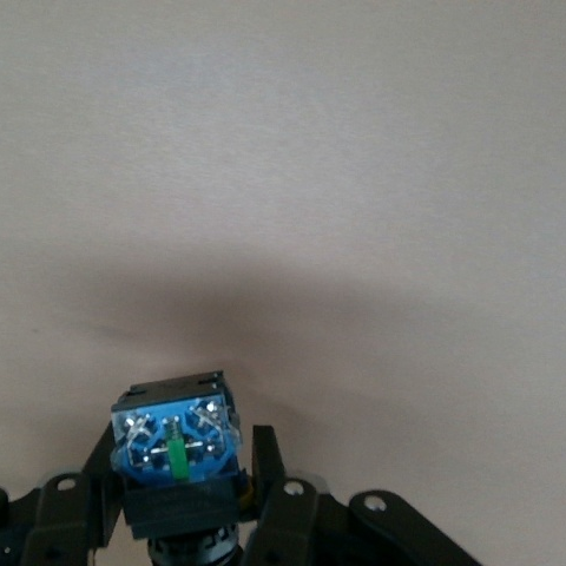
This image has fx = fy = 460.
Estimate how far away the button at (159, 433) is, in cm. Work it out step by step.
Real span ≈ 3.6 cm
Edge pixels: (115, 440), (237, 423)
Apparent span = sqrt((237 - 115)^2 + (440 - 423)^2) = 123 px
Depth = focal length * real span / apparent span = 460 * 3.6 / 123 = 13.5 cm
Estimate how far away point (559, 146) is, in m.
0.177
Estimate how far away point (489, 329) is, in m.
0.188
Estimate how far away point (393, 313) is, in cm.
18.9
